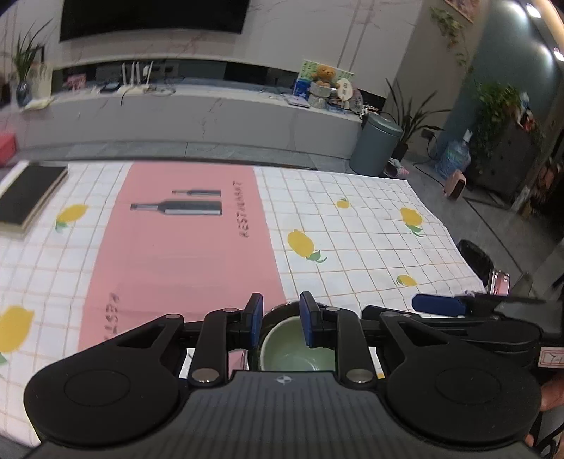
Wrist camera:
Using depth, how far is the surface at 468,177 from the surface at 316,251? 2.72 m
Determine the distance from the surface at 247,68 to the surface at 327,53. 0.56 m
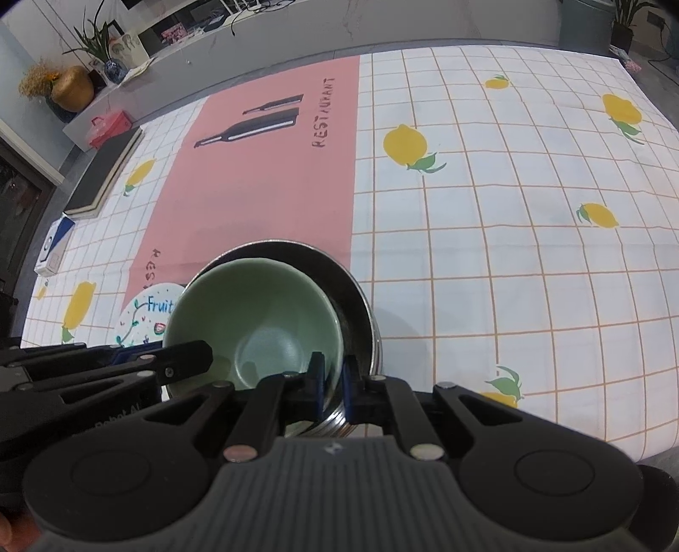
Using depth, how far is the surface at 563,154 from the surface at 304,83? 0.39 m
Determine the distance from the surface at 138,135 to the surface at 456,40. 1.39 m
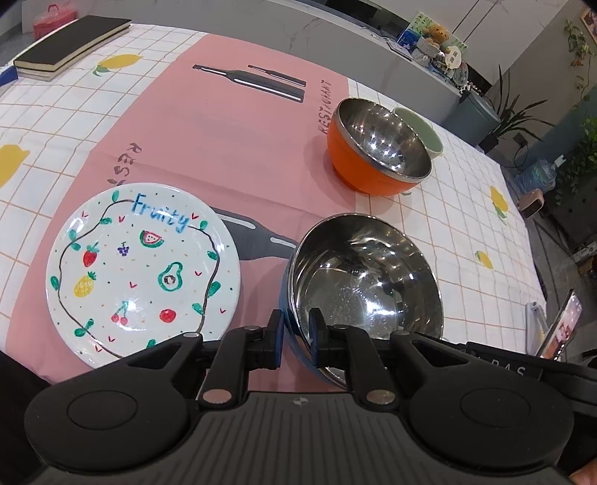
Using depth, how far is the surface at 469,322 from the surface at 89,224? 0.43 m
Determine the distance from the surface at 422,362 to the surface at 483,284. 0.38 m
